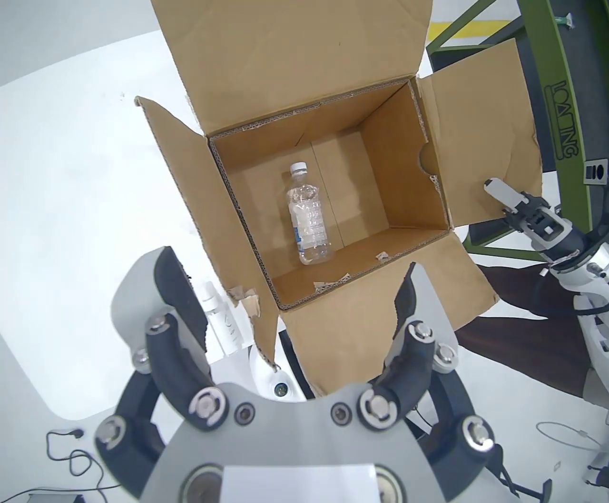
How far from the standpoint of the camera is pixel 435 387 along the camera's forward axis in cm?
7.8

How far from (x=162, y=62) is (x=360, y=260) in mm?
477

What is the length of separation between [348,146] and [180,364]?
1.599 feet

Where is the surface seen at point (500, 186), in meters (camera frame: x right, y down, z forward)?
(0.283, -0.092, 0.300)

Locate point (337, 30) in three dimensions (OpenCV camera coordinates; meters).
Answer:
(0.042, -0.233, 0.223)

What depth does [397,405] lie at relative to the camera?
0.060m

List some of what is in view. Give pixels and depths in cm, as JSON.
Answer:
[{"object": "bottle", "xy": [308, 225], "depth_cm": 41.1}]

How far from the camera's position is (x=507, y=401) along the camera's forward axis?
1544 mm

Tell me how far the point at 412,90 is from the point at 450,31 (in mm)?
495

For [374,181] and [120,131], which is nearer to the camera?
[120,131]

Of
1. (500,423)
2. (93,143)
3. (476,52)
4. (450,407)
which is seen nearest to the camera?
(450,407)

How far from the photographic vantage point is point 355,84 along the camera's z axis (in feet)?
0.903

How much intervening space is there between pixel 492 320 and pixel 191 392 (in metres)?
1.039

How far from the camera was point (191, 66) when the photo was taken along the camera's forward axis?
0.204 metres

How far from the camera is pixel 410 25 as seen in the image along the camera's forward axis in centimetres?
24.2

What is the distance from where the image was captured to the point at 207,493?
0.153 ft

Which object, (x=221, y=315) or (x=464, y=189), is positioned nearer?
(x=464, y=189)

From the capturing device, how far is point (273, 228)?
0.445 m
